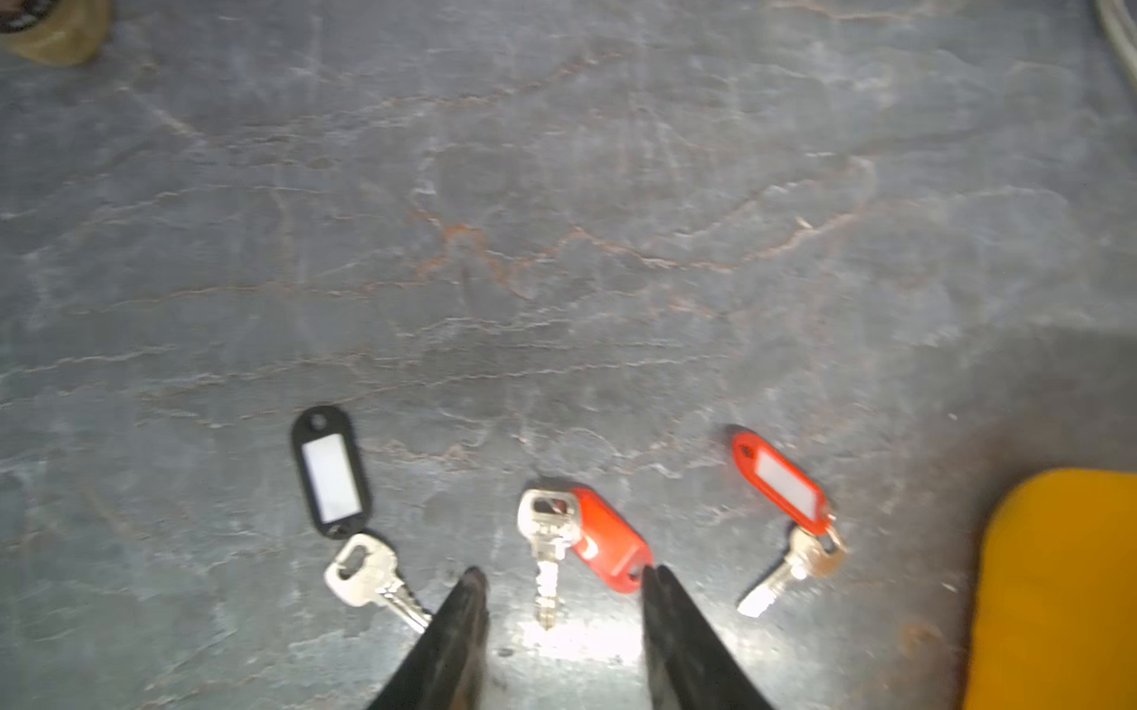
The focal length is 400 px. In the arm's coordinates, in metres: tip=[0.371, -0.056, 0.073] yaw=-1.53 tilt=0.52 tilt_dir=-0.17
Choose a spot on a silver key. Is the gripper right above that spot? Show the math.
Silver key: pixel (551, 509)
Where the gripper would land: (545, 500)
Error right in the picture ≈ 0.003 m
Error up in the picture ≈ -0.003 m
Picture right, in the arm's axes = (cos(yaw), sin(yaw)) = (cos(-1.53), sin(-1.53)) = (0.041, -0.999)
Picture up, in the arm's axes = (-sin(yaw), cos(yaw)) = (0.999, 0.041)
Move = error right × picture right + error up × picture up = 0.003 × (0.041, -0.999) + (-0.003) × (0.999, 0.041) = (-0.003, -0.003) m
New position = tip + move = (0.371, -0.056) + (-0.003, -0.003) = (0.368, -0.059) m
Length of the move = √((-0.003)² + (-0.003)²) = 0.004 m
Lined up (within 0.02 m)? 0.004 < 0.02, so yes
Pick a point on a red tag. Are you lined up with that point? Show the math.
Red tag: pixel (776, 477)
Where the gripper would land: (545, 500)
Error right in the picture ≈ 0.094 m
Error up in the picture ≈ 0.007 m
Picture right, in the arm's axes = (cos(yaw), sin(yaw)) = (cos(-1.53), sin(-1.53)) = (0.041, -0.999)
Picture up, in the arm's axes = (-sin(yaw), cos(yaw)) = (0.999, 0.041)
Move = error right × picture right + error up × picture up = 0.094 × (0.041, -0.999) + 0.007 × (0.999, 0.041) = (0.011, -0.094) m
New position = tip + move = (0.371, -0.056) + (0.011, -0.094) = (0.382, -0.150) m
Length of the move = √(0.011² + (-0.094)²) = 0.095 m
Lined up (within 0.02 m)? 0.095 ≥ 0.02, so no
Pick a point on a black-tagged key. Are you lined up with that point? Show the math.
Black-tagged key: pixel (325, 449)
Where the gripper would land: (545, 500)
Error right in the picture ≈ -0.084 m
Error up in the picture ≈ 0.020 m
Picture right, in the arm's axes = (cos(yaw), sin(yaw)) = (cos(-1.53), sin(-1.53)) = (0.041, -0.999)
Picture up, in the arm's axes = (-sin(yaw), cos(yaw)) = (0.999, 0.041)
Move = error right × picture right + error up × picture up = -0.084 × (0.041, -0.999) + 0.020 × (0.999, 0.041) = (0.017, 0.085) m
New position = tip + move = (0.371, -0.056) + (0.017, 0.085) = (0.388, 0.029) m
Length of the move = √(0.017² + 0.085²) = 0.087 m
Lined up (within 0.02 m)? 0.087 ≥ 0.02, so no
